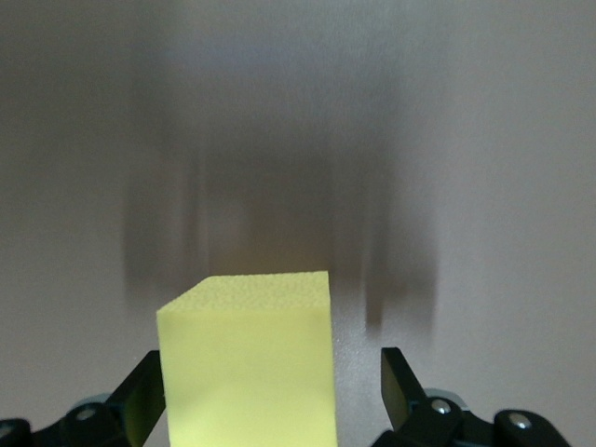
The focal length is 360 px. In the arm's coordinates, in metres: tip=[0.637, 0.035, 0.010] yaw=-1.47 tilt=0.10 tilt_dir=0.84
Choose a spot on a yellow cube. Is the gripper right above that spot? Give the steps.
Yellow cube: at (248, 359)
Spot straight below the gripper: (276, 356)
Error right in the picture ≈ -0.003 m
Error up in the picture ≈ 0.017 m
Picture right, in the arm's axes = (cos(yaw), sin(yaw)) = (cos(-1.47), sin(-1.47)) = (0.101, -0.995)
Picture up, in the arm's axes = (-sin(yaw), cos(yaw)) = (0.995, 0.101)
Move = error right × picture right + error up × picture up = -0.003 × (0.101, -0.995) + 0.017 × (0.995, 0.101) = (0.017, 0.005) m
Goal = tip + move = (0.637, 0.035) + (0.017, 0.005) = (0.654, 0.040) m
Length of the move = √(0.017² + 0.005²) = 0.018 m
Lined up (within 0.02 m)? 0.018 < 0.02, so yes
